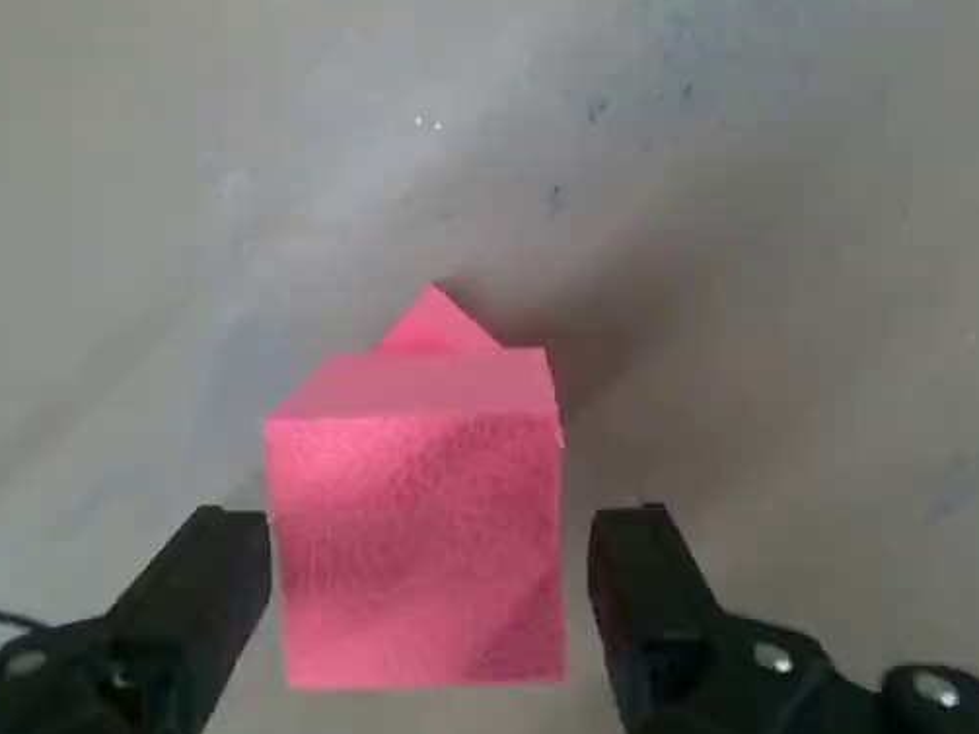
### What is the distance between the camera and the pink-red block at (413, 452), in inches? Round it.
6 in

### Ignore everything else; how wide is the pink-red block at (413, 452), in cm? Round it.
6 cm

